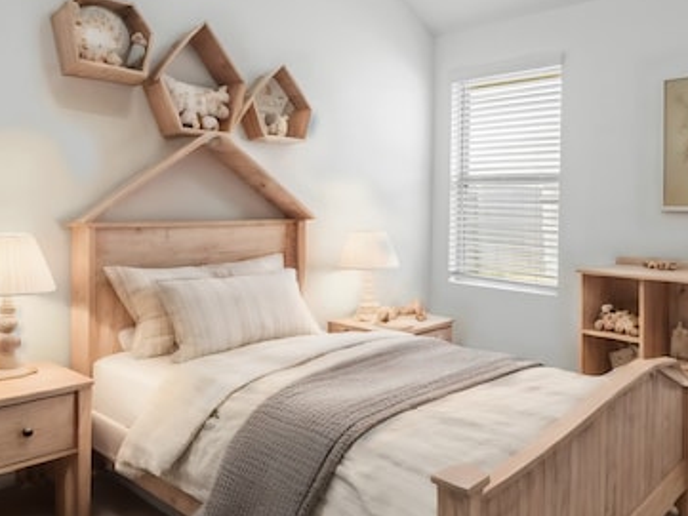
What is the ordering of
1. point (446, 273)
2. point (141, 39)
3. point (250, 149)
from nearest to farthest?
point (141, 39), point (250, 149), point (446, 273)

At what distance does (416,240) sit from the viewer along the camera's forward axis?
451 centimetres

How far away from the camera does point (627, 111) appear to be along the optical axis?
11.3ft

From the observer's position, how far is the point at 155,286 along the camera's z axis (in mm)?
2973

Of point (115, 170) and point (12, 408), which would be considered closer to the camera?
point (12, 408)

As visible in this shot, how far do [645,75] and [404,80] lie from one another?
1.63m

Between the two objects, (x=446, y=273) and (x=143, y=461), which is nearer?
(x=143, y=461)

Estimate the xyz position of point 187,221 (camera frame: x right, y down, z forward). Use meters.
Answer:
(-0.76, -0.19, 3.35)

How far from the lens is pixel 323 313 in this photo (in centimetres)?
398

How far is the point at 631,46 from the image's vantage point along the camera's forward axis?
3397 mm

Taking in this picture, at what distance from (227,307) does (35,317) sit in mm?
802

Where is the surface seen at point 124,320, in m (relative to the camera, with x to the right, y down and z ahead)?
(-0.98, 0.28, 3.15)

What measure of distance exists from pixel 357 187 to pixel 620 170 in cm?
164

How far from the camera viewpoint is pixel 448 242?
14.7ft

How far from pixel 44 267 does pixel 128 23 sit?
3.90ft

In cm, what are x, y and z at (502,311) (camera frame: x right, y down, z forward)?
(106, 36, 416)

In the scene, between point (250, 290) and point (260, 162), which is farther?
point (260, 162)

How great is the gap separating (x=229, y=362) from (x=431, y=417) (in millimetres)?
965

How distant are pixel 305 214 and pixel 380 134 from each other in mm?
899

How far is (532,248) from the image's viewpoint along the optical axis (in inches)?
159

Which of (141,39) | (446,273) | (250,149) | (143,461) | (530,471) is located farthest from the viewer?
(446,273)

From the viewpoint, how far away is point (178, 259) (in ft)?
10.8

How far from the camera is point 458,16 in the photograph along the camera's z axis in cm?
420
